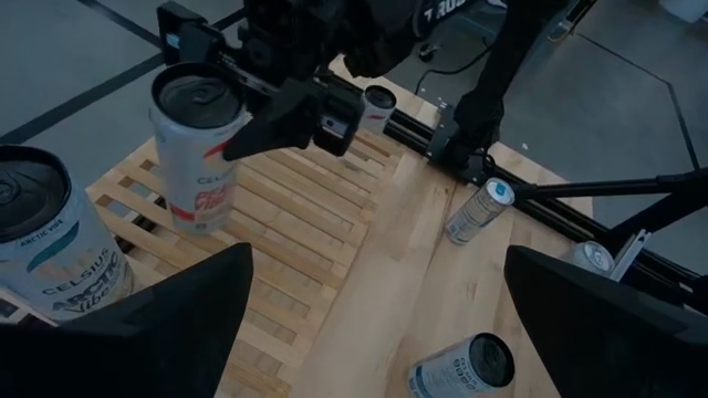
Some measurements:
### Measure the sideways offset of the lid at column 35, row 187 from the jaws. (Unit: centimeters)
That's 16.1 cm left.

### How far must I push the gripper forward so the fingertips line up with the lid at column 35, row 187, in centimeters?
Roughly 6.2 cm.

